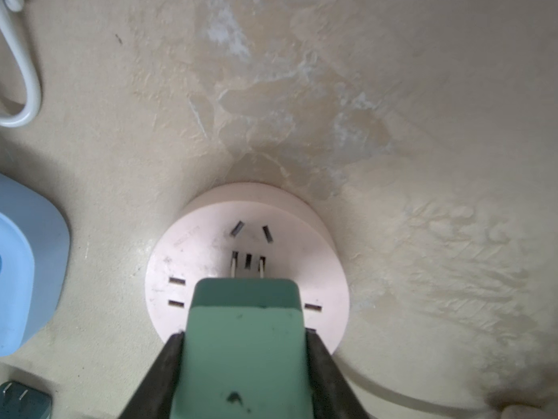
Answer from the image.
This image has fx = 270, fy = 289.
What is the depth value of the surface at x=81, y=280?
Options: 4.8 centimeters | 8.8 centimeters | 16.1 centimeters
16.1 centimeters
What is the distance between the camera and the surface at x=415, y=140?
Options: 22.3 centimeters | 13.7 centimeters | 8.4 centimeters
13.7 centimeters
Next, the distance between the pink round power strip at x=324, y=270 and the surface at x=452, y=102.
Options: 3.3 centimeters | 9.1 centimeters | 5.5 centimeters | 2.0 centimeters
9.1 centimeters
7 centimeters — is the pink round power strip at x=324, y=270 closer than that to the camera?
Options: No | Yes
No
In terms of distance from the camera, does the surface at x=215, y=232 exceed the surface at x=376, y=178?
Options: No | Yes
No
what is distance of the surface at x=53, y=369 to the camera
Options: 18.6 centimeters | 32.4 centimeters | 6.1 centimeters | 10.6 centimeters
18.6 centimeters
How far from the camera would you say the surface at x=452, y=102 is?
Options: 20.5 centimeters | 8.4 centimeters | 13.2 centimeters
13.2 centimeters
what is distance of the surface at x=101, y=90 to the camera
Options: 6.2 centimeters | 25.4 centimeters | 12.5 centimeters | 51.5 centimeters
12.5 centimeters
